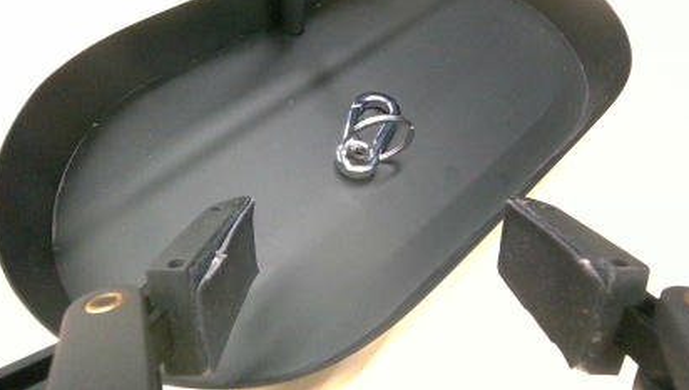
<question>Is the spot at pixel [646, 82] less than 13 in from the camera?</question>
<answer>Yes.</answer>
<question>Is the black oval tray at [39, 178] in front of the small silver carabiner clip at [372, 138], as seen from the camera?</question>
<answer>Yes.</answer>
<question>Camera-wise, the spot at pixel [196, 123] or the spot at pixel [596, 51], which is closer?</question>
<answer>The spot at pixel [196, 123].</answer>
<question>What depth does the camera see the spot at pixel [567, 260] at?</question>
<answer>2.9 in.</answer>
<question>Find the distance between the spot at pixel [218, 240] and the camera.</question>
<answer>3.0 in.</answer>
<question>distance from camera to the spot at pixel [224, 92]?</question>
<answer>6.8 in.</answer>
<question>How far away from the viewer does the spot at pixel [87, 203] sit?</question>
<answer>5.5 in.</answer>
<question>how far the small silver carabiner clip at [372, 138] from the black oval tray at [39, 178]</question>
<answer>5.2 in.</answer>
